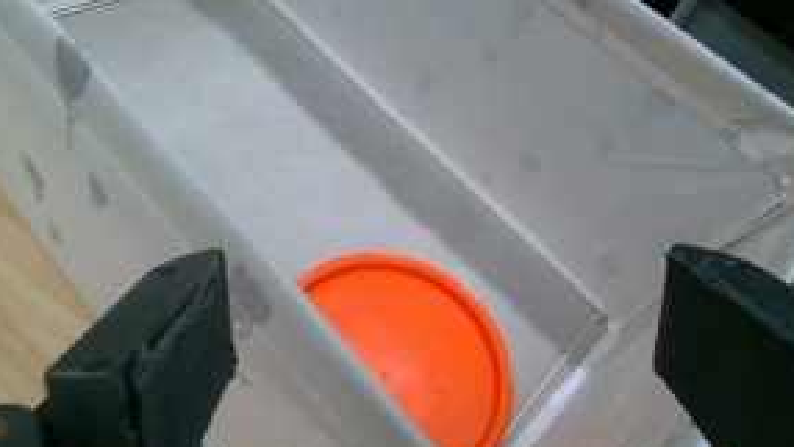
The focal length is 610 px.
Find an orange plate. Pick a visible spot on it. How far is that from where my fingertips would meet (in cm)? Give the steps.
Where the fingertips would meet: at (443, 273), depth ≈ 11.2 cm
Orange plate: at (412, 320), depth ≈ 37.1 cm
Ahead = object depth − fingertip depth = 37.1 − 11.2 = 25.9 cm
Right of the fingertips ≈ 0.1 cm
Down from the fingertips ≈ 4.4 cm
Total distance = √(ahead² + right² + down²) = √(25.9² + 0.1² + 4.4²) = 26.3 cm
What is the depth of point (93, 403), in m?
0.063
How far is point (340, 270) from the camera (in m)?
0.369
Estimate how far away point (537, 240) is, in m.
0.454
